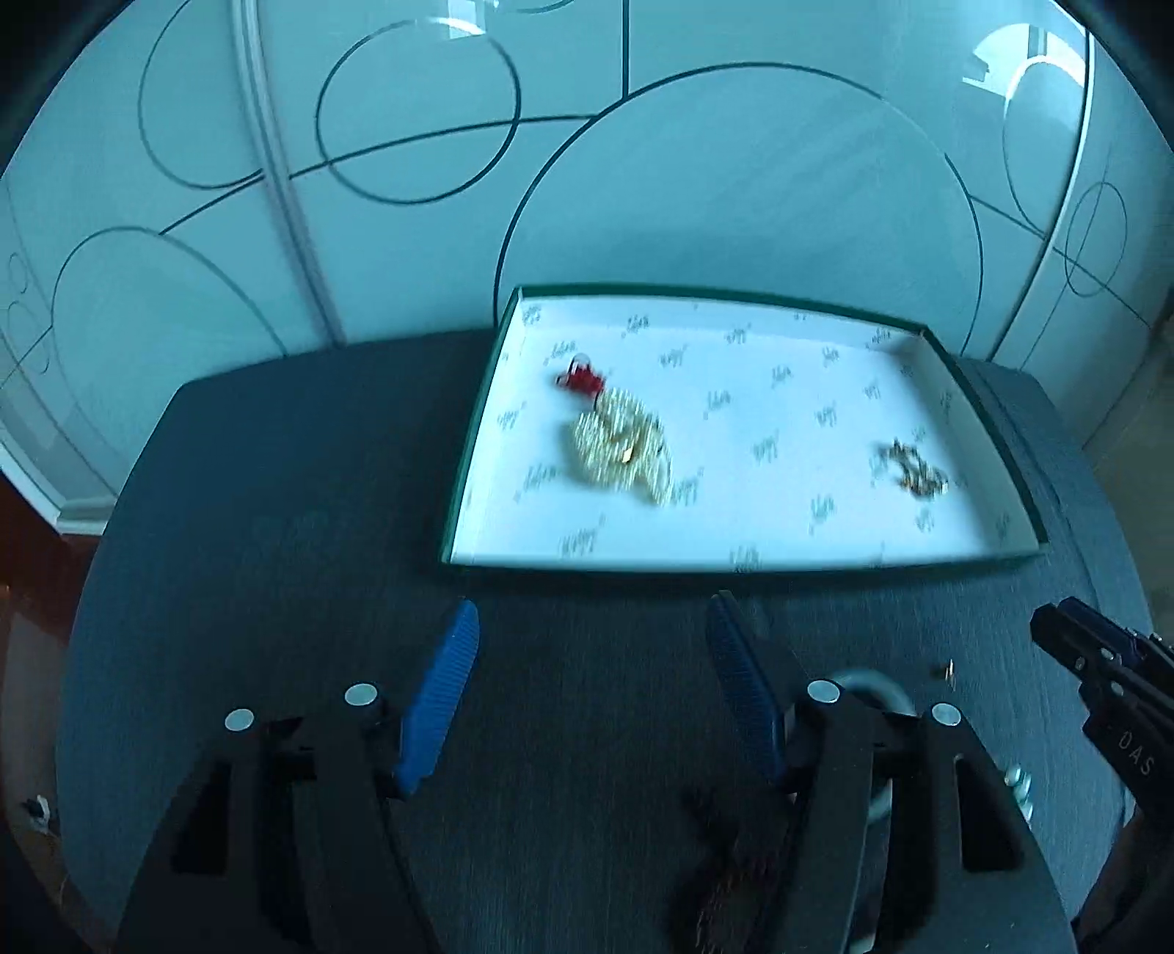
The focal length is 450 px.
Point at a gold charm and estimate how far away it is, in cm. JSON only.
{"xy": [621, 445], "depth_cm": 23.2}
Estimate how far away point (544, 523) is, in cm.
21.7
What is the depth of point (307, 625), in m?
0.18
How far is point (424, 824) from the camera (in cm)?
13.4
